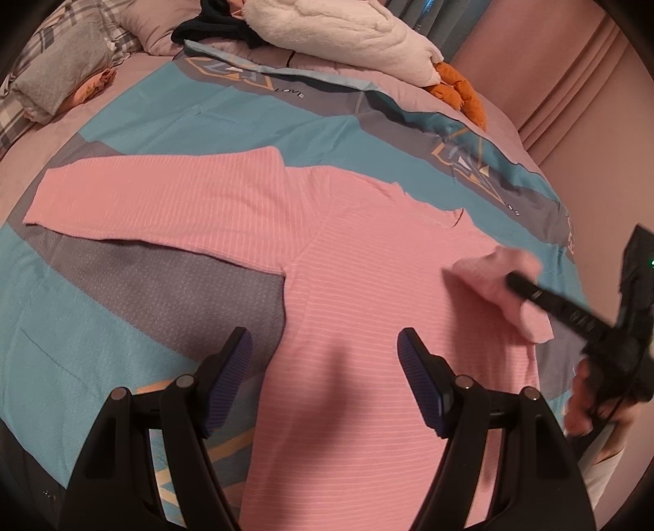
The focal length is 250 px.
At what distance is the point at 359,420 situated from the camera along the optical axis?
0.169 meters

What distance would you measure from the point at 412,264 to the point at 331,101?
1.225ft

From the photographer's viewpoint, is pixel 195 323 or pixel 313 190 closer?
pixel 195 323

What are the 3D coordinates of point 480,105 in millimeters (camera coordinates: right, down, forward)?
(491, -520, 570)

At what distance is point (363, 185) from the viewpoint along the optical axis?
1.013 feet

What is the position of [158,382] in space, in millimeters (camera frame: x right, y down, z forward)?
(-120, 81, 133)

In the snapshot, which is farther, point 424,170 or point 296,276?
point 424,170

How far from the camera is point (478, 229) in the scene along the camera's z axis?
36.6 centimetres

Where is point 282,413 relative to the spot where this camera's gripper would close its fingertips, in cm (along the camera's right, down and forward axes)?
(-3.2, 6.9, 2.4)

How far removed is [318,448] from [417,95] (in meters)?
0.644

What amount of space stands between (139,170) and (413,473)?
16.12 inches

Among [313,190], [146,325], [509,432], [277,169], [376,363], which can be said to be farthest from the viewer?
[313,190]

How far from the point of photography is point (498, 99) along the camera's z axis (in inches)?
34.84

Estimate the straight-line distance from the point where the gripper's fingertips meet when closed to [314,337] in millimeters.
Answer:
66

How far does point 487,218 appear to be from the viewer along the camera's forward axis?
0.406 m

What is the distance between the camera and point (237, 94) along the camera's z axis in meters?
0.344

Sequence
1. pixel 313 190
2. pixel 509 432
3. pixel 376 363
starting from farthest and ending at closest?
pixel 313 190
pixel 376 363
pixel 509 432

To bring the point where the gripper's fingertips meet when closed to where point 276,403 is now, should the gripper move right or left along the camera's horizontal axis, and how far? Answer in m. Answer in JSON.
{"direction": "left", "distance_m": 0.037}

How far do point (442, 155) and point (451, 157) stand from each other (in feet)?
0.132

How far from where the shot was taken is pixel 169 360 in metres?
0.145

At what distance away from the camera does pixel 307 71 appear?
41.8 centimetres

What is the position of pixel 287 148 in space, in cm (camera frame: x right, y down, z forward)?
(-5.1, -15.2, 29.2)

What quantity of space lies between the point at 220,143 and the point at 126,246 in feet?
0.575

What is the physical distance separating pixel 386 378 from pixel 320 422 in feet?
0.223

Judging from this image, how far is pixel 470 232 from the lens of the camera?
1.148 feet

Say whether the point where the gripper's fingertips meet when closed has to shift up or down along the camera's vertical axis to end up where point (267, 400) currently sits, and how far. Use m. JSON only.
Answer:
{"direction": "down", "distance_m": 0.059}

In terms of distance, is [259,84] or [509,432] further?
[259,84]
